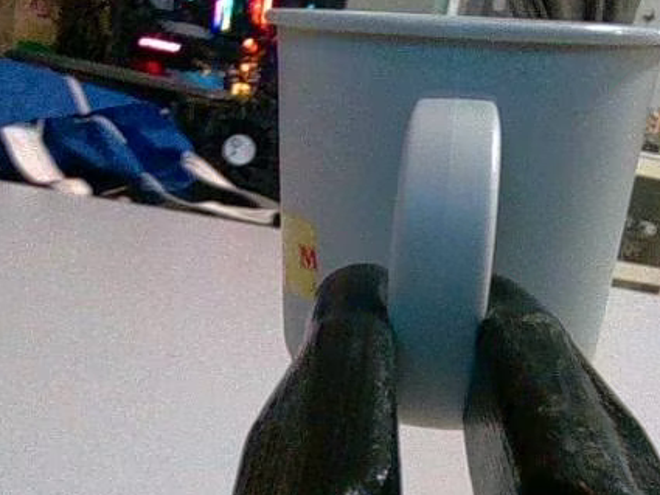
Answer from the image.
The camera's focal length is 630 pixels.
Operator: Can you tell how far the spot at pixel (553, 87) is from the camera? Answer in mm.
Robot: 101 mm
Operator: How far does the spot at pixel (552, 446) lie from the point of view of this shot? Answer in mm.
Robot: 59 mm
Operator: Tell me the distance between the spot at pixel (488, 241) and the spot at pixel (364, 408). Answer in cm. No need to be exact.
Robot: 3 cm
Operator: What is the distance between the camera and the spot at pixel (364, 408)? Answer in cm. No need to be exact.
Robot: 6 cm
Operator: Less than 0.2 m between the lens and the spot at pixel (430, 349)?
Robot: yes
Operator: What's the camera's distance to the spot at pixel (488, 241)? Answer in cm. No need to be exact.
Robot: 8 cm
